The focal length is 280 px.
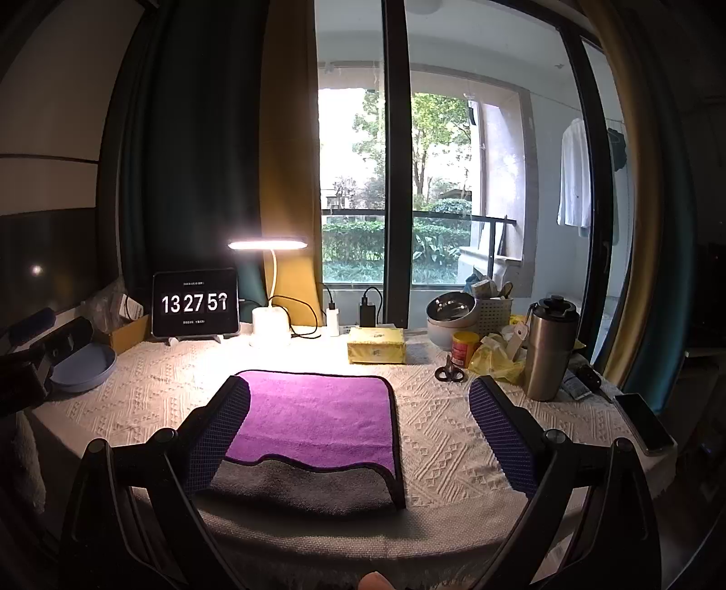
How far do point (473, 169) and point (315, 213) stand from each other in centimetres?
219.7

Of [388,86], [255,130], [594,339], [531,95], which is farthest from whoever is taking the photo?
[531,95]

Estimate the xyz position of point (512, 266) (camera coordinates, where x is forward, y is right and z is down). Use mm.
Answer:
(2167, 1323, -259)

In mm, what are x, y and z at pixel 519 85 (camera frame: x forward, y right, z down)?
(1657, 1440, -1902)

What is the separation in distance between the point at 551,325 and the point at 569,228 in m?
2.301

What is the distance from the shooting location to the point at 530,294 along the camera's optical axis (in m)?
2.191

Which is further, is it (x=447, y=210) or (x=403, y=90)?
(x=447, y=210)

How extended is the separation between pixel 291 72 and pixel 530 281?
7.886ft

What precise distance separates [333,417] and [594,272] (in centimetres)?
109.1

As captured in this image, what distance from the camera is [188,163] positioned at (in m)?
0.601

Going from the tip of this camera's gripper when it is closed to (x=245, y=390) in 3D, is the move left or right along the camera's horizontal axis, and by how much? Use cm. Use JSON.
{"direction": "left", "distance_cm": 4.9}

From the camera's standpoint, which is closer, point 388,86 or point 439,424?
point 439,424

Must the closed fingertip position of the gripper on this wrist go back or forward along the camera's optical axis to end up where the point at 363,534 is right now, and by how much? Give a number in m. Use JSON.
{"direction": "forward", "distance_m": 0.073}

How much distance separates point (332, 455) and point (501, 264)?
7.815 ft

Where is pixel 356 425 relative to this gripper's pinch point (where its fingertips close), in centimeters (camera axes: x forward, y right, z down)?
(25.1, -0.6, 15.3)

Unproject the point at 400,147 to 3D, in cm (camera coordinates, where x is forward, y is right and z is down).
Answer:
(72.1, 11.7, -42.9)

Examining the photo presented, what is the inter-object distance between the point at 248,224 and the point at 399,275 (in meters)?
0.445

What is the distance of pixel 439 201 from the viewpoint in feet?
7.614

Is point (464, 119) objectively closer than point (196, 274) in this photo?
No

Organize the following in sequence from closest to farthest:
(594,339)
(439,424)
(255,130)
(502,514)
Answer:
1. (502,514)
2. (439,424)
3. (255,130)
4. (594,339)

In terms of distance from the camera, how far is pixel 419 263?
8.154 ft

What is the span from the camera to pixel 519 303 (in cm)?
223.1

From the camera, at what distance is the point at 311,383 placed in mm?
491

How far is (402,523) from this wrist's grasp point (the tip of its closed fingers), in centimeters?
21.8

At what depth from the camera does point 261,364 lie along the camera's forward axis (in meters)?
0.555

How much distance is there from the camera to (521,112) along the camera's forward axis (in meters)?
1.782

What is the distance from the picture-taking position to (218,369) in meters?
0.520
